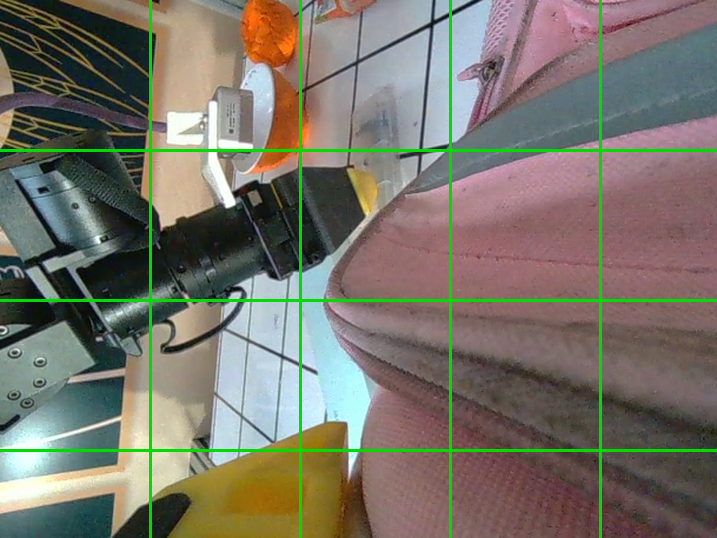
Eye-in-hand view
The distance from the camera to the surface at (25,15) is 60cm.
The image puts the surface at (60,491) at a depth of 66cm.
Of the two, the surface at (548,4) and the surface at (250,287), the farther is the surface at (250,287).
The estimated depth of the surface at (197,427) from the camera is 77cm.
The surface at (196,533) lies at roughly 6cm from the camera.
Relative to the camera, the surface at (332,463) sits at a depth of 7cm.
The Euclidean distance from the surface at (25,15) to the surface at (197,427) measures 64cm.
